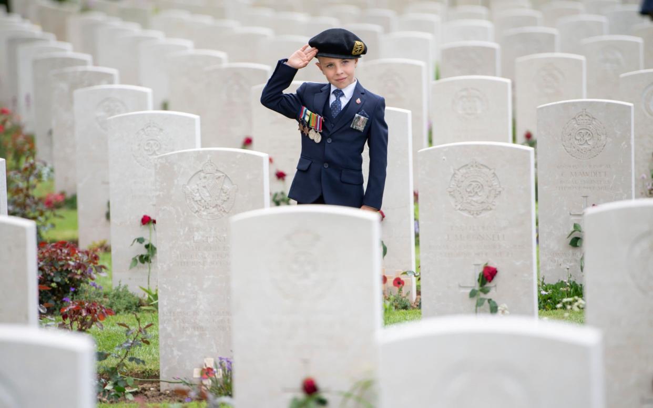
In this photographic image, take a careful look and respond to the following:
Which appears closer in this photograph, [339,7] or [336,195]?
[336,195]

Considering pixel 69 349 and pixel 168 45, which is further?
pixel 168 45

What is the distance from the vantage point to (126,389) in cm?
980

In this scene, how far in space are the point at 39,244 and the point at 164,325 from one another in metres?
4.01

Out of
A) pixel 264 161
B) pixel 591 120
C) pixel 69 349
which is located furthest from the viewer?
pixel 591 120

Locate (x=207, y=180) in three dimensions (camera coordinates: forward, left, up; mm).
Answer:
(9766, 647, 131)

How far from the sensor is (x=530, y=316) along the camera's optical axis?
31.0ft

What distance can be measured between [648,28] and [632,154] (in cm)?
897

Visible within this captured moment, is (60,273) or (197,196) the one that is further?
(60,273)

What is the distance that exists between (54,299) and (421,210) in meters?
3.72

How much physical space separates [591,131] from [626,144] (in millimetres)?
256

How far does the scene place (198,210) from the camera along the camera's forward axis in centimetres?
981

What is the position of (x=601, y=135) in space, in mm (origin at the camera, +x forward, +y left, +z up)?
(11930, -1835, 457)

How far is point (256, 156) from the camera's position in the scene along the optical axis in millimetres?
9664

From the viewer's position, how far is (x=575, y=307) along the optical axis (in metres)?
10.9

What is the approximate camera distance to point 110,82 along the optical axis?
57.8ft

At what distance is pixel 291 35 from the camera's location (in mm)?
27156

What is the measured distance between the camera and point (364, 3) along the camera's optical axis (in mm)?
33375

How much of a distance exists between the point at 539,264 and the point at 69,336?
24.8 feet

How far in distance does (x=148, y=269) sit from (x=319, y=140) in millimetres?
3471

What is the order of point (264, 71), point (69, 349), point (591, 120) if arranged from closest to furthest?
point (69, 349) < point (591, 120) < point (264, 71)

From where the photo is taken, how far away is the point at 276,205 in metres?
15.2

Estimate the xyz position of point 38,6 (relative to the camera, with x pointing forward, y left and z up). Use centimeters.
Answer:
(3142, 505, 347)
